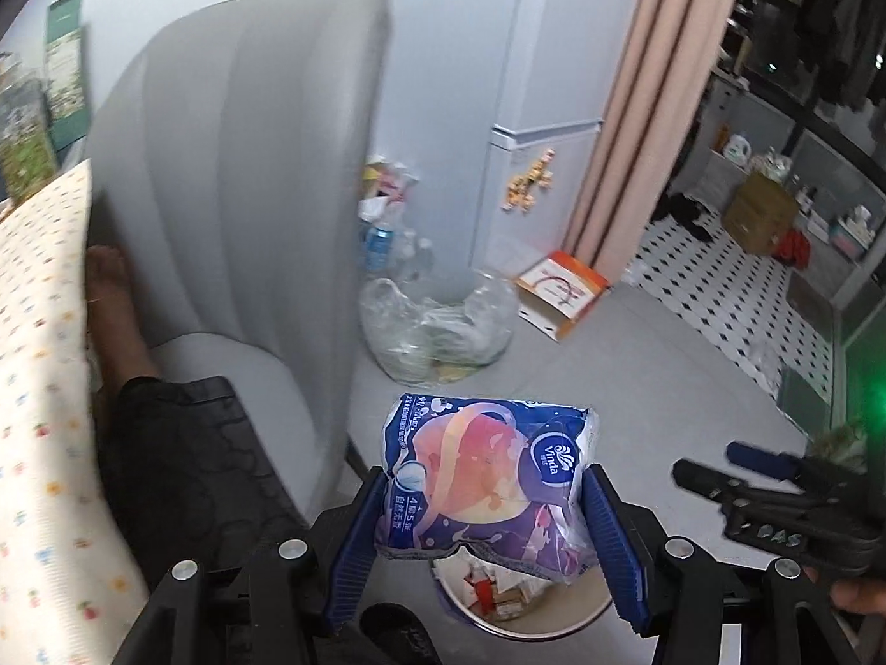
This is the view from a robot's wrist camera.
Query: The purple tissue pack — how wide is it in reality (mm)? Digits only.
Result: 55
